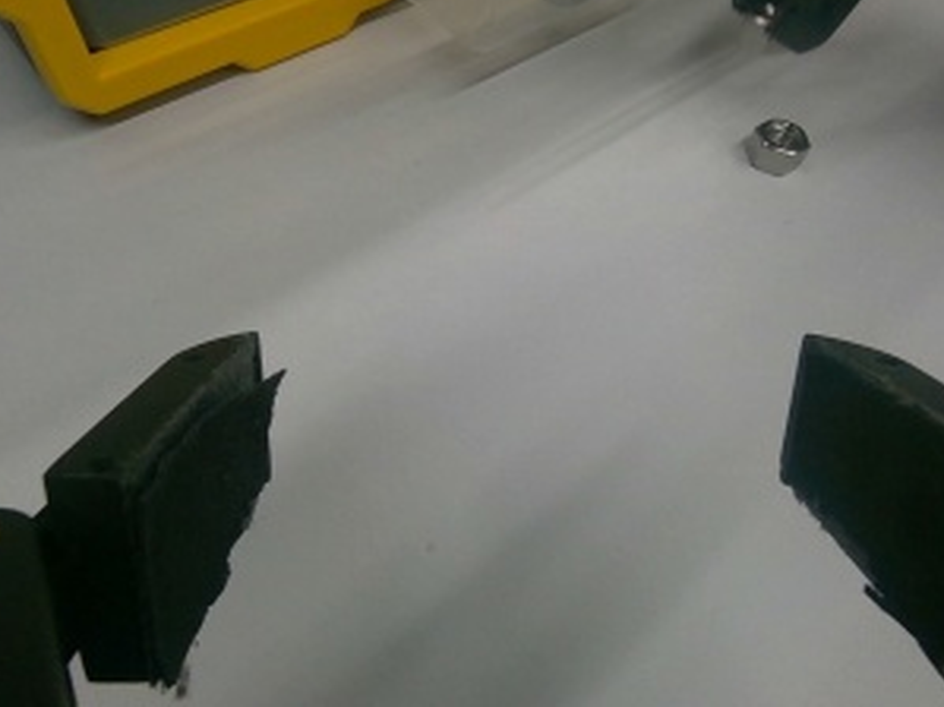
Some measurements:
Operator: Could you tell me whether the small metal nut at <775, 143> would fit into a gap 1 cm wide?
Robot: no
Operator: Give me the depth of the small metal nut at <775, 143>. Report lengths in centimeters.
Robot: 28.5 cm
